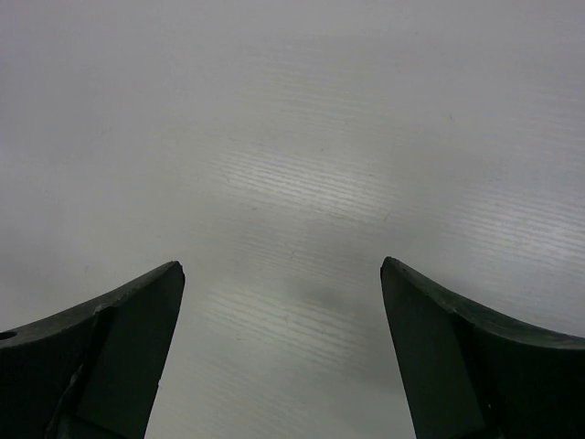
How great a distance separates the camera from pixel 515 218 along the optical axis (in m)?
0.18

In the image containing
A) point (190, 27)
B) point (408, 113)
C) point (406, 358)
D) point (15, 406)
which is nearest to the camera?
point (15, 406)

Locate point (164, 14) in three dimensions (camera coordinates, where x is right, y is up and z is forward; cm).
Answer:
(-9.9, 15.9, 27.3)

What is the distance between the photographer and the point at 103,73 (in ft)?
0.96

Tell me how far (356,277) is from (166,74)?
20.3 centimetres

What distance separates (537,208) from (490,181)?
2.6 centimetres

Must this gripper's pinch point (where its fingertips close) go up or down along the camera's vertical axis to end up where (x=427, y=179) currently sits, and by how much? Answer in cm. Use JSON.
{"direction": "up", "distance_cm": 4.2}

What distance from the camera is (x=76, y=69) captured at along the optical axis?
303 millimetres

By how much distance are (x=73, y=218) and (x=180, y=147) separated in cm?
11.7

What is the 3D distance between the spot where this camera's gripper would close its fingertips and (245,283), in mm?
93

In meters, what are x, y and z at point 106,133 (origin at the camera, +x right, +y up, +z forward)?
(-0.151, 0.071, 0.288)

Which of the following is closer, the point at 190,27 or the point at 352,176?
the point at 352,176

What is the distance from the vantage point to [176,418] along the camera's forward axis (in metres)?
0.25

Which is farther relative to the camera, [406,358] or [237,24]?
[237,24]

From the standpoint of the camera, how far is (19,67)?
1.081 ft

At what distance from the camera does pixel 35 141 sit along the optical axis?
31.7 cm

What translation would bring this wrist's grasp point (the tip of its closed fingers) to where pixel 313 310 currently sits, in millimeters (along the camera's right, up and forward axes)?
(17, -34, 70)

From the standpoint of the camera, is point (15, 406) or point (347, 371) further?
point (347, 371)

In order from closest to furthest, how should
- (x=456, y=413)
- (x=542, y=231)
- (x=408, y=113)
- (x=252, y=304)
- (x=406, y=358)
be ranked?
(x=456, y=413) → (x=406, y=358) → (x=542, y=231) → (x=408, y=113) → (x=252, y=304)

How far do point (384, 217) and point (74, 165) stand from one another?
25.6cm

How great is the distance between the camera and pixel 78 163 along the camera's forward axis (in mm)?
297

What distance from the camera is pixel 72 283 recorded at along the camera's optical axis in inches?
11.52

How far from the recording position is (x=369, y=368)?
0.673 feet

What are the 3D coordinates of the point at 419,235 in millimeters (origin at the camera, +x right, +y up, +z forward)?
(69, -7, 198)

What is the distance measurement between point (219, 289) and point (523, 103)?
20.7 centimetres

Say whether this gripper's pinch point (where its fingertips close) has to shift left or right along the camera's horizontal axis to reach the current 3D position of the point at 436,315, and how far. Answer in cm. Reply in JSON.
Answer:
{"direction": "right", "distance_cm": 4.2}
